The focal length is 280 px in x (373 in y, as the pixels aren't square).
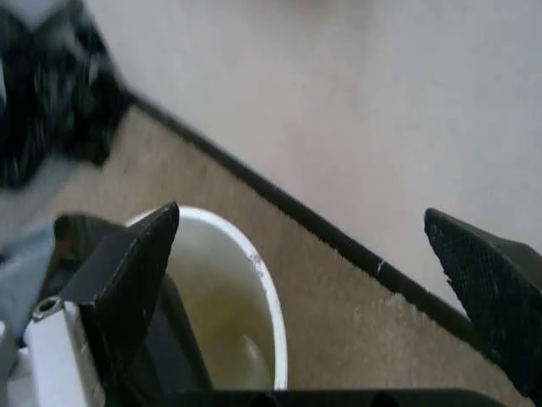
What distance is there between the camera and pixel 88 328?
0.070m

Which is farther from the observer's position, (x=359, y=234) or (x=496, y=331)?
(x=359, y=234)

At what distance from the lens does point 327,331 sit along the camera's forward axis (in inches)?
19.49

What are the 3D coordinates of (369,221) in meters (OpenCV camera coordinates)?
(0.164, 0.020, 0.445)

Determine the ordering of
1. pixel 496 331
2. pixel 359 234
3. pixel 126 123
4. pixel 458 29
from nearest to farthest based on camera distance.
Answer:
pixel 496 331 → pixel 458 29 → pixel 359 234 → pixel 126 123

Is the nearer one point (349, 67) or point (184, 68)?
point (349, 67)

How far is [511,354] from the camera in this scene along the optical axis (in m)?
0.078

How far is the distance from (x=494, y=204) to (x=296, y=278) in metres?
0.338

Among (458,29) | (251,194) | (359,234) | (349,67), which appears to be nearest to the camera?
(458,29)

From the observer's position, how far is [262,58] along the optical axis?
1.272 ft

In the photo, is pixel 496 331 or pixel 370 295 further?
pixel 370 295

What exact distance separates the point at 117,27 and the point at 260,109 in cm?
42.1

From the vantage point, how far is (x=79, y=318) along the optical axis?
68 mm

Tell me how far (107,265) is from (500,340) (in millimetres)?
117

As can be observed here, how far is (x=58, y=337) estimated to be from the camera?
0.204ft

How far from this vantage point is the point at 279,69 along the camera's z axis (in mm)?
380

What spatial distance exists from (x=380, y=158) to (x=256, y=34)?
0.205m

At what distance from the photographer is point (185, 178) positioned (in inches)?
27.90

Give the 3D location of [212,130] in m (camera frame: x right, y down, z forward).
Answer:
(-0.130, -0.130, 0.634)

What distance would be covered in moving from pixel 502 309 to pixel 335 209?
16.24 inches

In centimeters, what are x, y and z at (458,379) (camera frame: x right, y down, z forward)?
(30.2, 20.7, 43.1)

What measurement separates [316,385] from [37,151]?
0.879 meters

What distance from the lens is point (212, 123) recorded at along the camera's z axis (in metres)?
0.614
